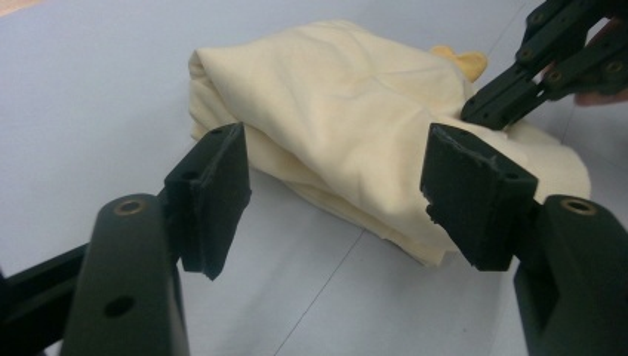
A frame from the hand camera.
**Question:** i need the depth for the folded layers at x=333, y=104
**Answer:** 16.7cm or so.

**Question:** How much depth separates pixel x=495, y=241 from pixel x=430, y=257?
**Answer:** Approximately 10.6cm.

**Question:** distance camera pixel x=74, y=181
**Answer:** Estimated at 18.4cm.

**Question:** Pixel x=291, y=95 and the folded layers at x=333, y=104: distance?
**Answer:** About 2.3cm.

